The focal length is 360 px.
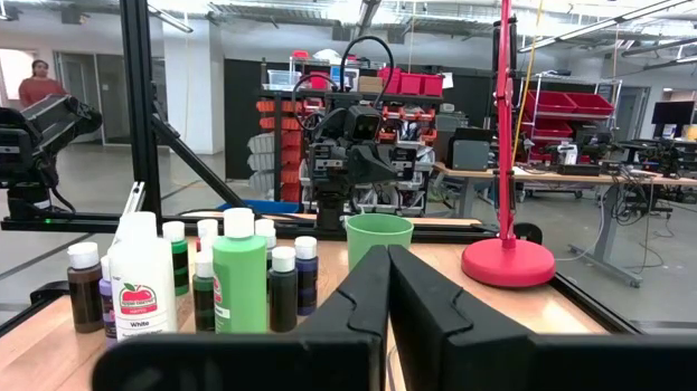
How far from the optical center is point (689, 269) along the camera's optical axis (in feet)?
9.022

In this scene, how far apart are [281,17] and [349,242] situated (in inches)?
207.00

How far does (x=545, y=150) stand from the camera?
281.3 centimetres

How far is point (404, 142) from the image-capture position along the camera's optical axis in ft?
7.289

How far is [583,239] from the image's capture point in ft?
10.885

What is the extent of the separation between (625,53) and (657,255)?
3292 millimetres

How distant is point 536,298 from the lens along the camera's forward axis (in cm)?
53.7

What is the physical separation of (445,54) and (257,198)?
3.443m

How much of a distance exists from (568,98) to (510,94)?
4.792m

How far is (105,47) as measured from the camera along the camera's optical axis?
4.735 meters

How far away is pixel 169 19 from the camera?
4.847 meters

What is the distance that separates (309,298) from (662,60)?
6508 mm

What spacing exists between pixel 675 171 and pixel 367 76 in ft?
7.121

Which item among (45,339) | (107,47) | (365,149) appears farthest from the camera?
(107,47)

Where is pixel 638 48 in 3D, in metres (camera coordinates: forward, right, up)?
(4.848, 3.912, 1.986)

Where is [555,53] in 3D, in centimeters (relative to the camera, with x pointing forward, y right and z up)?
(490.6, 282.3, 194.5)

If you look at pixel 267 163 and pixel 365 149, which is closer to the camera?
pixel 365 149

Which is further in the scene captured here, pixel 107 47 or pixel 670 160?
pixel 107 47

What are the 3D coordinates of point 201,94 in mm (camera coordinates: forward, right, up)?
(5064, -2052, 1416)

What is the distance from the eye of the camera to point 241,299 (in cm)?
33.3

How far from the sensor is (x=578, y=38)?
4.873 metres

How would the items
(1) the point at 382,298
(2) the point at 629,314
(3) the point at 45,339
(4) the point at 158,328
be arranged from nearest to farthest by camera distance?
(1) the point at 382,298, (4) the point at 158,328, (3) the point at 45,339, (2) the point at 629,314

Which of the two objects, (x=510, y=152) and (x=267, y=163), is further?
(x=267, y=163)
